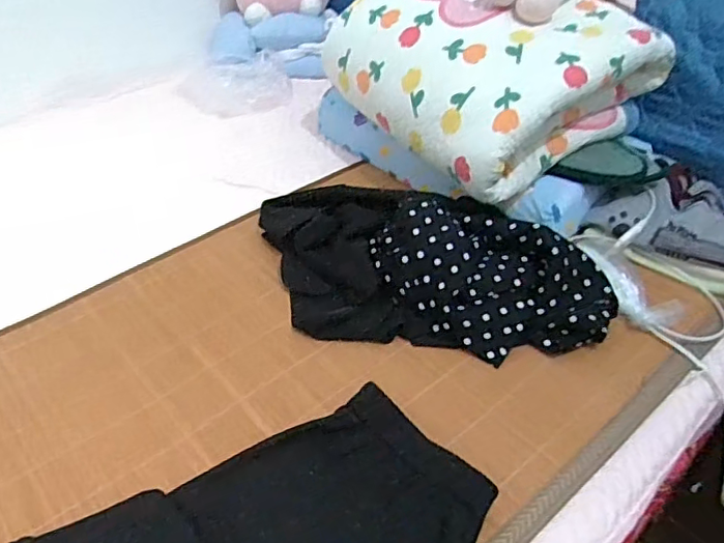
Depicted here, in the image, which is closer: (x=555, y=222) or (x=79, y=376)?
(x=79, y=376)

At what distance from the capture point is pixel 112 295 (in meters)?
0.78

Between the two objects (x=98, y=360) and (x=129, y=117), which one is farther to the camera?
(x=129, y=117)

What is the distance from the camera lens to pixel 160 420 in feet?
2.10

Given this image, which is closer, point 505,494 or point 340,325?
point 505,494

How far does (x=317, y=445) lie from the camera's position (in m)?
0.59

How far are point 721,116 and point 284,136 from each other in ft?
2.29

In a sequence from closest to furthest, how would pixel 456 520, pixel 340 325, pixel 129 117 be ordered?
pixel 456 520 < pixel 340 325 < pixel 129 117

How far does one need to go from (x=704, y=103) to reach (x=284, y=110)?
700 mm

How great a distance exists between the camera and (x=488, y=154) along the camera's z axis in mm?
778

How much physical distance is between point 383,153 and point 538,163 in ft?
0.90

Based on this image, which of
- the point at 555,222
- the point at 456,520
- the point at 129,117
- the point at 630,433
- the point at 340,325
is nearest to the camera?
the point at 456,520

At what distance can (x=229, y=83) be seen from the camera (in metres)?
1.18

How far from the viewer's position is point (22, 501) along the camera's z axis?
561mm

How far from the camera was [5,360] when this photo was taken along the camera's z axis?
692 millimetres

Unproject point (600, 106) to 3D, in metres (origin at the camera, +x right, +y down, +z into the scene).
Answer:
(0.333, -0.232, 0.889)

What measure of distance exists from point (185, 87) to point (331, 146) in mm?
354

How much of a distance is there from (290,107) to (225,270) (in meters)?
0.49

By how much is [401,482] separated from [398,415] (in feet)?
0.23

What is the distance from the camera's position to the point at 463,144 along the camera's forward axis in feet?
2.65

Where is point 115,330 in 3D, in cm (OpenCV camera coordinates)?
(-31.2, 7.4, 73.8)

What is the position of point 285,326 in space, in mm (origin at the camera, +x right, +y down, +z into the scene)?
(-97, 70, 752)

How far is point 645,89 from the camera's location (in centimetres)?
93.7
